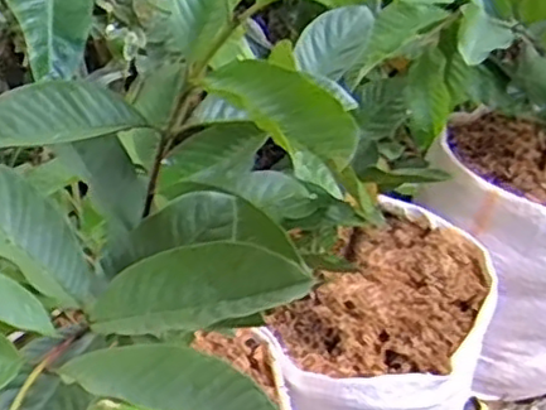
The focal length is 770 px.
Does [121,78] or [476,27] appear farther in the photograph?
[121,78]

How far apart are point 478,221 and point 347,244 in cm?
18.0

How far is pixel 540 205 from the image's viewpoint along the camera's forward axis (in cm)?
86.2

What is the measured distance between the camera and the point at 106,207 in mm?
485

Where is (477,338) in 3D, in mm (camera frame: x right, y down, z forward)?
(196, 130, 760)

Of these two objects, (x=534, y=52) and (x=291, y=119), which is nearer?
(x=291, y=119)

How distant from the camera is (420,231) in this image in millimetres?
858

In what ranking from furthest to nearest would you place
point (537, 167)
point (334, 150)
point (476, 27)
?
1. point (537, 167)
2. point (476, 27)
3. point (334, 150)

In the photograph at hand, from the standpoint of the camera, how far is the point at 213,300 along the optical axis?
14.01 inches

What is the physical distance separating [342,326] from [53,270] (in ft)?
1.335

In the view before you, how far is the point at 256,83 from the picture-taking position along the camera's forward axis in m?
0.390

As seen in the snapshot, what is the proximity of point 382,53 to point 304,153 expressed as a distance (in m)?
0.313

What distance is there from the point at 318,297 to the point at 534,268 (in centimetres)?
27.7

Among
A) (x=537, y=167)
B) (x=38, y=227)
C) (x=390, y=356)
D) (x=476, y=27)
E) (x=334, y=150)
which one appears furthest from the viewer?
(x=537, y=167)

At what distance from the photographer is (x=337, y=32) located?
2.058ft

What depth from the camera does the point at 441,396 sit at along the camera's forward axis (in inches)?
28.60

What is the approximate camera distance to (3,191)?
15.65 inches

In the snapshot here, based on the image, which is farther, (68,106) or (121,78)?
(121,78)

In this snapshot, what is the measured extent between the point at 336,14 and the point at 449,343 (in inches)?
13.03

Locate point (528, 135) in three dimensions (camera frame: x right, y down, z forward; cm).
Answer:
(31.5, -8.4, 99.8)

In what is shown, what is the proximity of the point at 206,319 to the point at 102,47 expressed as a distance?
2.337ft

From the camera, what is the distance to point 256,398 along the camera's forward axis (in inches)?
11.41

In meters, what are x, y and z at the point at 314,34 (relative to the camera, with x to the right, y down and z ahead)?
(0.032, -0.135, 0.626)
